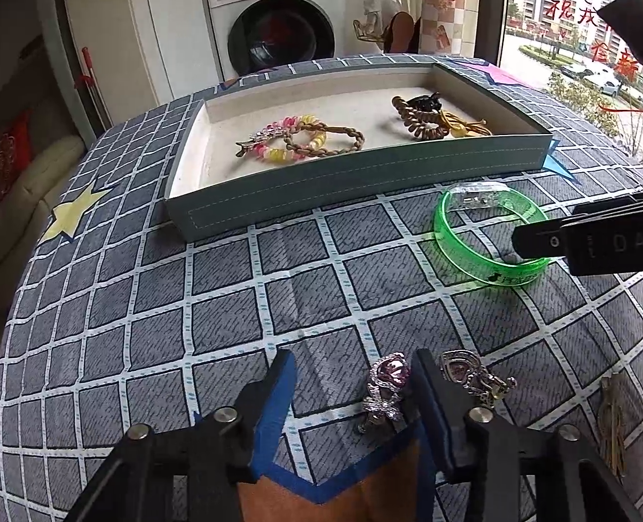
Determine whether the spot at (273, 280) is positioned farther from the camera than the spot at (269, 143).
No
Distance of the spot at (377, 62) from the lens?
It's 43.2 cm away.
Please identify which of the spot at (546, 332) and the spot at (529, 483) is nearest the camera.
Going with the spot at (529, 483).
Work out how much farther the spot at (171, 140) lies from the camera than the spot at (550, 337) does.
Just about 19.9 cm.
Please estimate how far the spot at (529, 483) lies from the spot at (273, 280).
Looks like 15.7 cm.
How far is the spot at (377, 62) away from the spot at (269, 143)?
Just about 32.3 cm.
